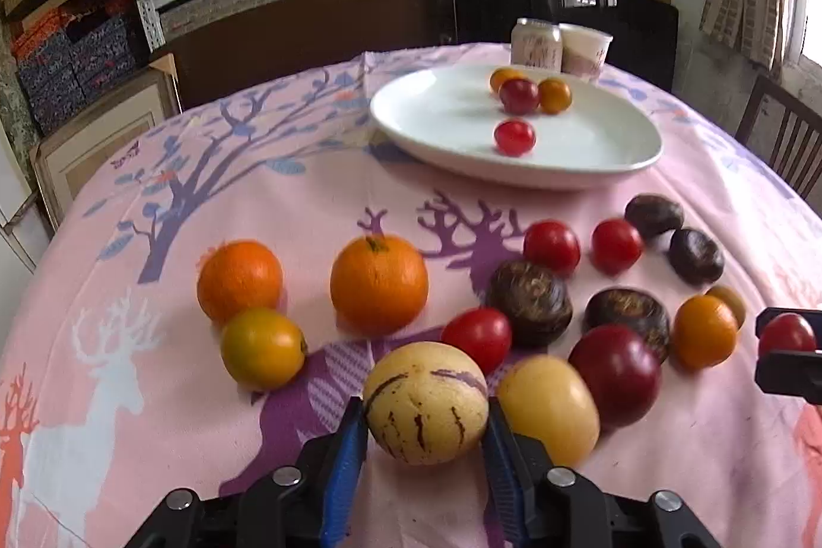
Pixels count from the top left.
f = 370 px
**Question:** Which is closer: the red cherry tomato located at (x=482, y=330), the white plate?
**Answer:** red cherry tomato

**Question:** How broad is the orange located at (x=380, y=274)? [millimeters] Just the number.
**Answer:** 42

**Question:** What's the distance to the orange located at (x=380, y=274) from the camera position? [millimeters] Just the number.
**Answer:** 147

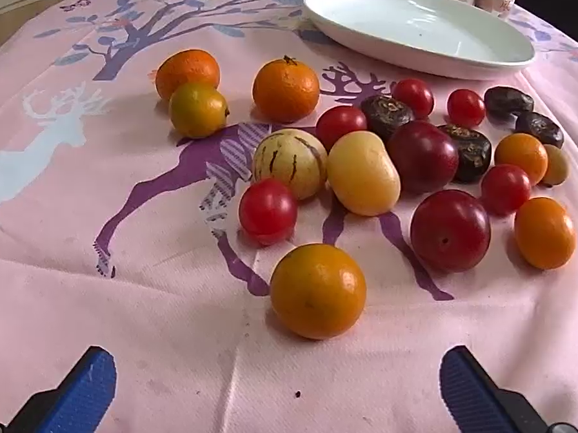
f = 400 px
**Question:** Which is closer: the small red tomato located at (x=266, y=204), the white plate?
**Answer:** small red tomato

**Question:** How broad is the small red tomato located at (x=266, y=204)? [millimeters] Just the number.
**Answer:** 28

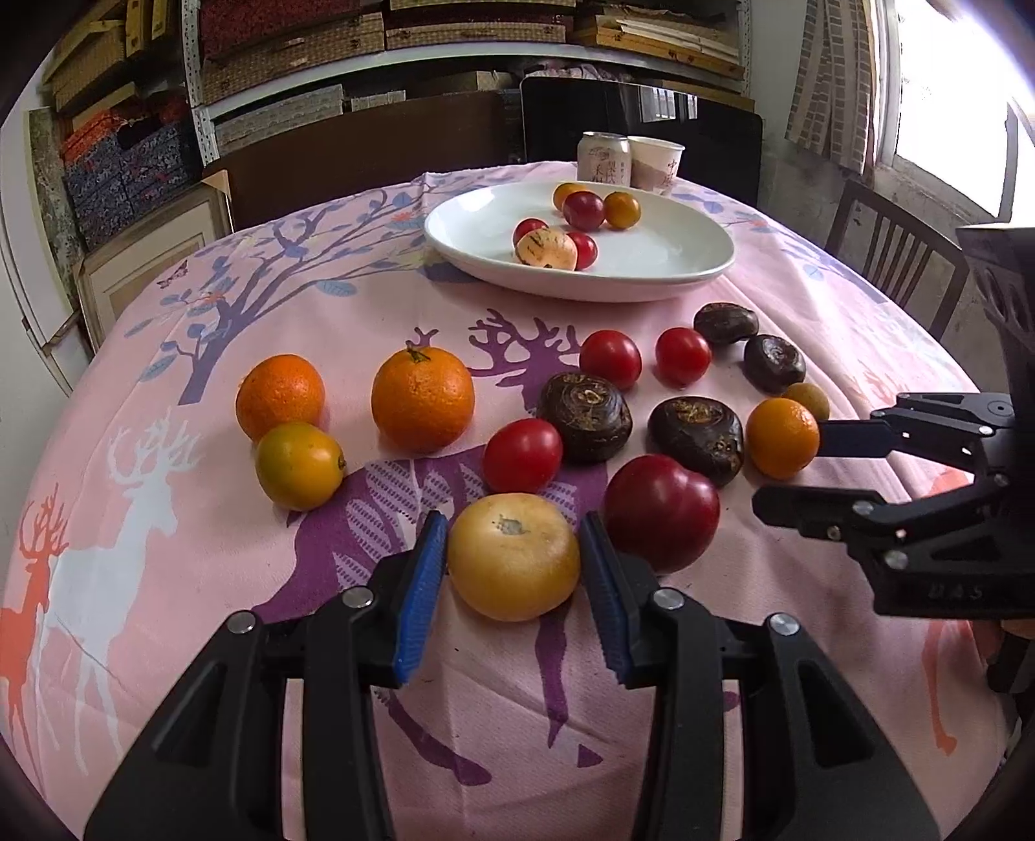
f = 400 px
**Question:** Which is closer: the paper cup, the orange located at (x=422, y=395)?
**Answer:** orange

